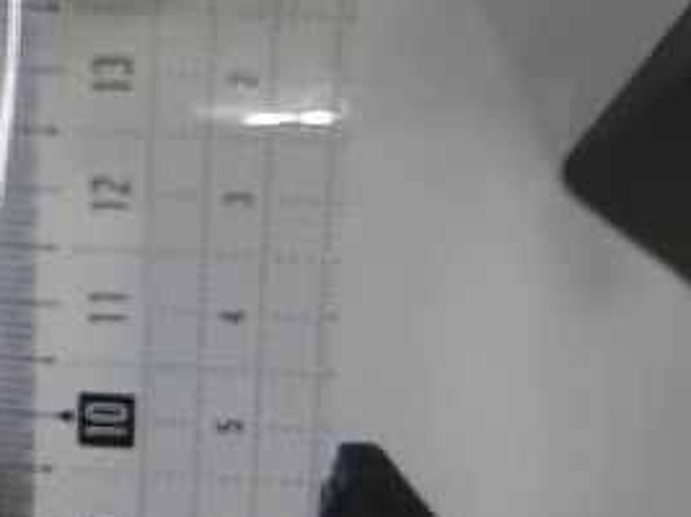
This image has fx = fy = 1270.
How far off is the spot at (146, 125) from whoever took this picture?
4.3 in

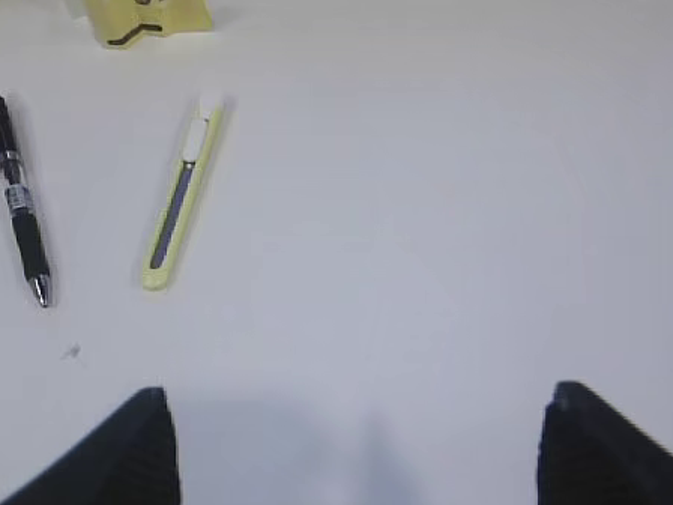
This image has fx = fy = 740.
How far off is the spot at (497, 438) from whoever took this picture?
13.2 in

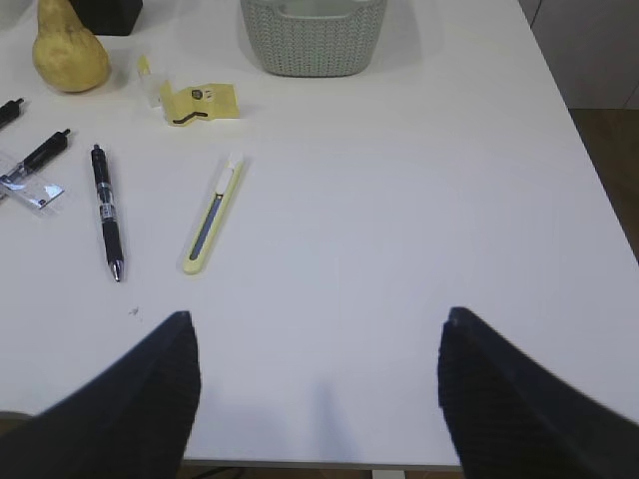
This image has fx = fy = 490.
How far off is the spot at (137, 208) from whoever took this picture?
16.3 in

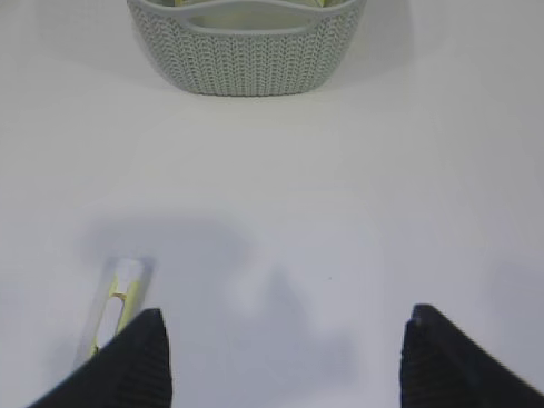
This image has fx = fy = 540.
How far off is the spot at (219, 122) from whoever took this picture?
14.9 in

